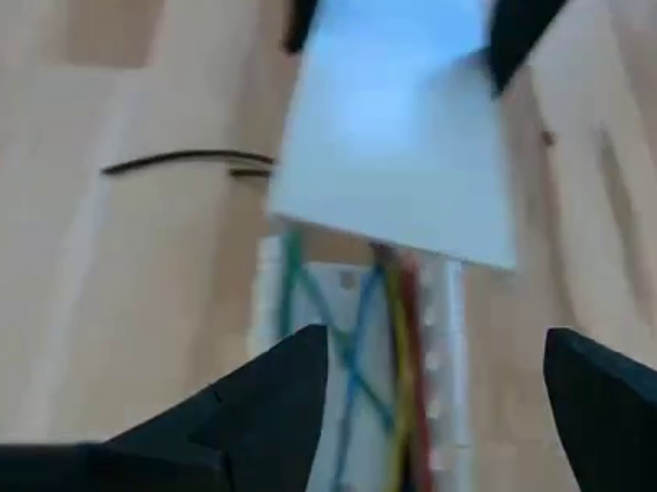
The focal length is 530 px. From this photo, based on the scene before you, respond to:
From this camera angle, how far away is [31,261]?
0.648ft

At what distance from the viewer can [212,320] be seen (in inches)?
7.63

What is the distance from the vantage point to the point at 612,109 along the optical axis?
0.245 metres

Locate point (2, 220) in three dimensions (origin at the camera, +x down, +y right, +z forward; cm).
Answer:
(-0.9, -11.5, 20.3)

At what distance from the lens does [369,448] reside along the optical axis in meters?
0.171

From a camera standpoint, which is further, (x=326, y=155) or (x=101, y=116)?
(x=101, y=116)

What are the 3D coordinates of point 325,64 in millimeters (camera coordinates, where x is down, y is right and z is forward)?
(-49, 0, 144)

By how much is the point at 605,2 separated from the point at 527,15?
0.184 metres

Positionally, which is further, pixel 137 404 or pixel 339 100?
pixel 137 404

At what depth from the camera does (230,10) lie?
0.884 feet

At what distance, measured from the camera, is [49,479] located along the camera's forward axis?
0.121 ft

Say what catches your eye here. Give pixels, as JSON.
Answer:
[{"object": "cables", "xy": [352, 367]}]

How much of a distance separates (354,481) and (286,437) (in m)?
0.110

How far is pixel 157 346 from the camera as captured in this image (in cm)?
18.8

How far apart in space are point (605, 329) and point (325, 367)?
154 mm

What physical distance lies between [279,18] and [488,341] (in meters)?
0.187

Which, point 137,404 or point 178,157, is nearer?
point 137,404

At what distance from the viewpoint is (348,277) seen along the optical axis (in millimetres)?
202
